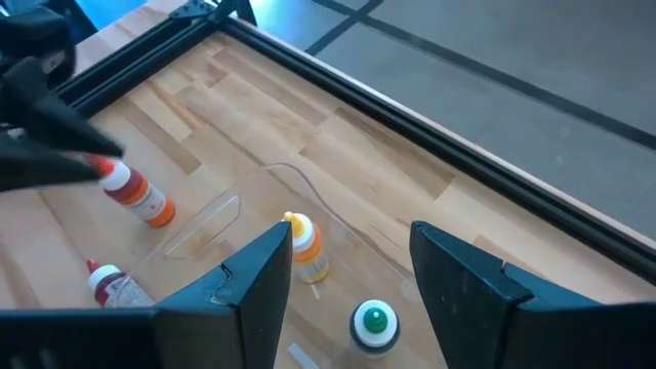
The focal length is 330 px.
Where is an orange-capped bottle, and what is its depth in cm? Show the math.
Location: (126, 186)
Edge pixels: (120, 203), (141, 174)
Apparent span = √((141 − 120)² + (203 − 174)²) = 36 px
Physical span ≈ 3.3 cm
Distance from the camera = focal length × physical span / apparent span = 330 × 3.3 / 36 = 30.2 cm
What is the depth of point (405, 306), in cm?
30.8
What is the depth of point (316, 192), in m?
0.379
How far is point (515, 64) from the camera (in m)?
1.624
